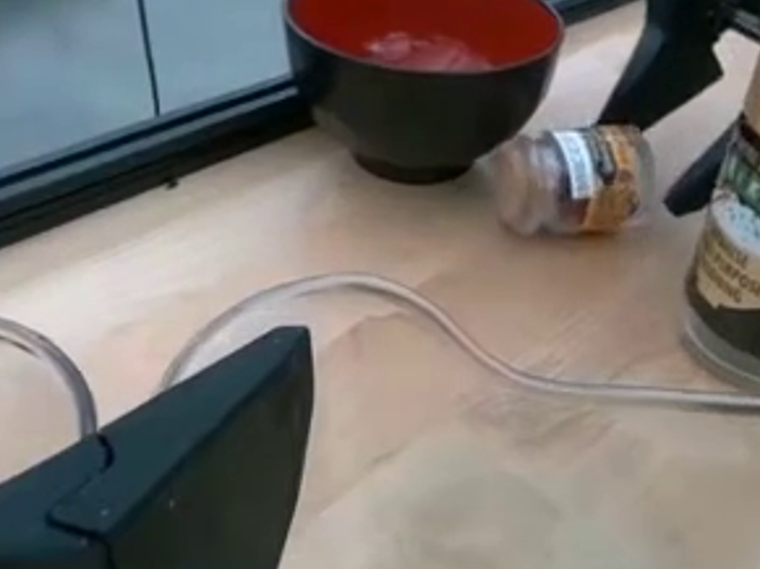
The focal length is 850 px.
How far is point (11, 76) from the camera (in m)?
2.07
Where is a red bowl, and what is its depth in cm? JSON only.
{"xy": [427, 40], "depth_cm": 37.9}
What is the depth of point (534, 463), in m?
0.24
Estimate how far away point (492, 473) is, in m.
0.24
